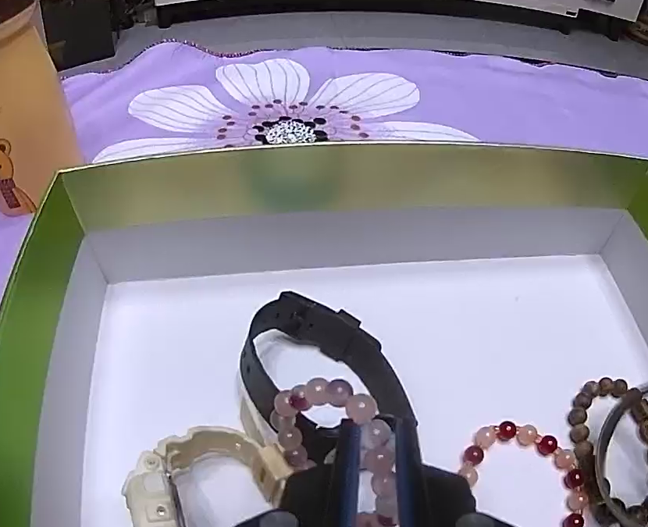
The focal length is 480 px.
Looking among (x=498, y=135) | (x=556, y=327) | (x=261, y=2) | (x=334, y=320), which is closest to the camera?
(x=334, y=320)

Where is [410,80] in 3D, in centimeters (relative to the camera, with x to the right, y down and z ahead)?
(6.8, -15.2, 37.2)

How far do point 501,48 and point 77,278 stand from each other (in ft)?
5.57

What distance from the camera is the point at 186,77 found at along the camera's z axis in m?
0.36

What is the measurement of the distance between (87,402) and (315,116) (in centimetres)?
23.5

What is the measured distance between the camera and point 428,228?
0.711 feet

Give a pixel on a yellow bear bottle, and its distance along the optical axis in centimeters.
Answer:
(10, 120), 21.9 centimeters

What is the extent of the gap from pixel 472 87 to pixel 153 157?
0.29 m

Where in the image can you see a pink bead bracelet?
(315,409)

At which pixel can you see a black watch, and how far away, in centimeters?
[322, 354], 20.0 centimeters

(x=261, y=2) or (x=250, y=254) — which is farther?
(x=261, y=2)

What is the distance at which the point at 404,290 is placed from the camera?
0.22 meters

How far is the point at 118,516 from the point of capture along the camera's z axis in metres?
0.15

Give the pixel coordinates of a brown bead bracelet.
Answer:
(619,448)

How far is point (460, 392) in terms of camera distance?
0.19 metres

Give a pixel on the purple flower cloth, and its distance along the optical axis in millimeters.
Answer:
(455, 89), 368 millimeters

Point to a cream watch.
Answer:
(167, 475)

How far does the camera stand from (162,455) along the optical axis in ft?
0.46

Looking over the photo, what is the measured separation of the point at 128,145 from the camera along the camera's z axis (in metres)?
0.30

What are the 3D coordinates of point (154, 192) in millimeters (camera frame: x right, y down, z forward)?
(-68, -29, 184)

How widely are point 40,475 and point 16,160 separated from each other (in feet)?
0.61

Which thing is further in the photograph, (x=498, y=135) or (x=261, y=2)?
(x=261, y=2)

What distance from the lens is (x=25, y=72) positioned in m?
0.21
